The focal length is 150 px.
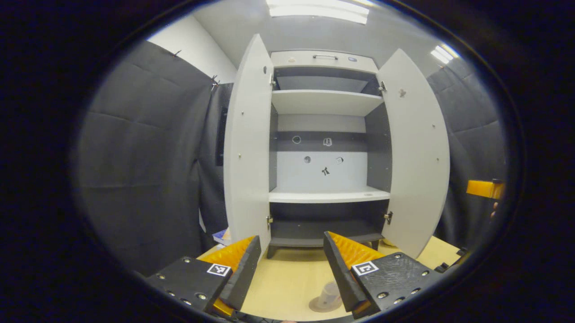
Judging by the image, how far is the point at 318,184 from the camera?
2.678ft

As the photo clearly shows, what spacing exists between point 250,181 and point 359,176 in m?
0.681

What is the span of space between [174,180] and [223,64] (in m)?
2.242

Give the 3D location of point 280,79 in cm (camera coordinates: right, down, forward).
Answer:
(-3.9, -52.3, 66.3)

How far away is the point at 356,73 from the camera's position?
524 millimetres

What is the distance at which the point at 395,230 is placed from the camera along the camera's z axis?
1.204ft

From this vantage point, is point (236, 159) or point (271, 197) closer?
point (236, 159)

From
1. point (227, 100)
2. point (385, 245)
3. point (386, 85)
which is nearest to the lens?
point (386, 85)

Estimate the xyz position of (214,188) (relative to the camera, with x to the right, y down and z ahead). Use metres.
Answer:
(-0.579, 0.228, 1.025)

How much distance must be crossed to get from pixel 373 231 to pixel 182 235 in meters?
1.216

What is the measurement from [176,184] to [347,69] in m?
1.304

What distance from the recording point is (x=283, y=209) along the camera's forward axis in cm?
77.1

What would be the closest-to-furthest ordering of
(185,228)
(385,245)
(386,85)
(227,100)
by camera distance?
(386,85), (385,245), (185,228), (227,100)

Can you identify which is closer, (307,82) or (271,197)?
(271,197)

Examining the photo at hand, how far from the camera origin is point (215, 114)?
1.103m

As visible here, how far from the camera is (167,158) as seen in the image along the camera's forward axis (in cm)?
72.8

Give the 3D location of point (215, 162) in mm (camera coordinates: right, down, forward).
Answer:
(-555, -7, 1021)

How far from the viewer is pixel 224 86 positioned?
1.176 metres

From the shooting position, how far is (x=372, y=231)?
1.652 feet

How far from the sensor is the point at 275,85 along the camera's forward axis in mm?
558

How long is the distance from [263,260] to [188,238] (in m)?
0.710

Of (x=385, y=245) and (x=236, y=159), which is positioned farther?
(x=385, y=245)

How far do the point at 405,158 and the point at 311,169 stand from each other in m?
0.524
